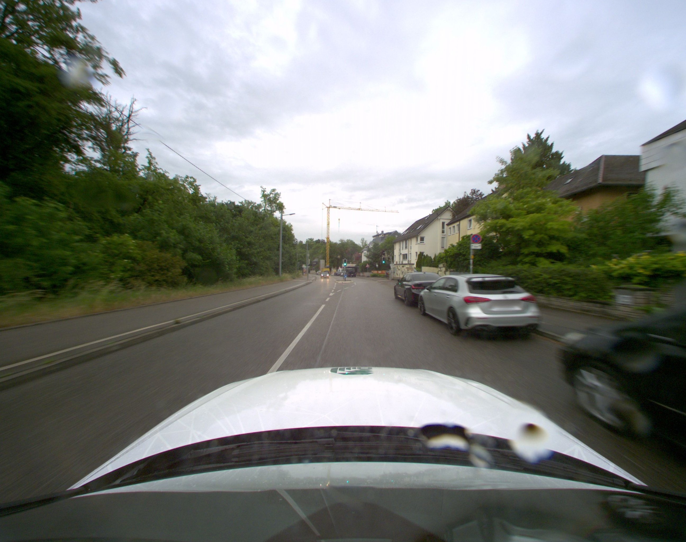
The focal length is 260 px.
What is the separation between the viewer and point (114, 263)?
1207 cm

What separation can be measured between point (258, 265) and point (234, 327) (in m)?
23.4

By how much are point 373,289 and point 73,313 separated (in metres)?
15.8

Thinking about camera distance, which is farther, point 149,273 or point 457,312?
point 149,273

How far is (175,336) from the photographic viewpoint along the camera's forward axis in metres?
6.01

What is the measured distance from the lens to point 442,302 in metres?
6.52

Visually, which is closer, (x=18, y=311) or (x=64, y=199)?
(x=18, y=311)

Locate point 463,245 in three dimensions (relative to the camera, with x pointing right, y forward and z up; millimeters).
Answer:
(7142, 15839, 1453)

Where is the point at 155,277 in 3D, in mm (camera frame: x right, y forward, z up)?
(-9846, 13127, -415)

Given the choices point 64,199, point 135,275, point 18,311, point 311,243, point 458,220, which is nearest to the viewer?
point 18,311

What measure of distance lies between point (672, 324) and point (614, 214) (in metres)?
11.6

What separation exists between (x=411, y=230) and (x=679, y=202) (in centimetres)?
4562

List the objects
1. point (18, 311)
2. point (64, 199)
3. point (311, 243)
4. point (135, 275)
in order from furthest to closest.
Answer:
point (311, 243) → point (64, 199) → point (135, 275) → point (18, 311)

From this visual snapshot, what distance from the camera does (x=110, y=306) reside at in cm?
866

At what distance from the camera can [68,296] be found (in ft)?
26.3

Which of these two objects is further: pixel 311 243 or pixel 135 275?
pixel 311 243

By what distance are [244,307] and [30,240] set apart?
6.43m

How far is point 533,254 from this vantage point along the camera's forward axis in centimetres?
1383

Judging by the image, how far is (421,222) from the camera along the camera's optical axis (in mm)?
54085

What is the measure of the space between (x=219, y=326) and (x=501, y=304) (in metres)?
7.09

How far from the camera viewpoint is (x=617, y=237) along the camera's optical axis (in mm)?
9581

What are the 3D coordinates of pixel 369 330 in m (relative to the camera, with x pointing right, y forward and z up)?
(0.55, 6.39, -1.51)

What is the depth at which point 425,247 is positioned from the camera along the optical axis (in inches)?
1843
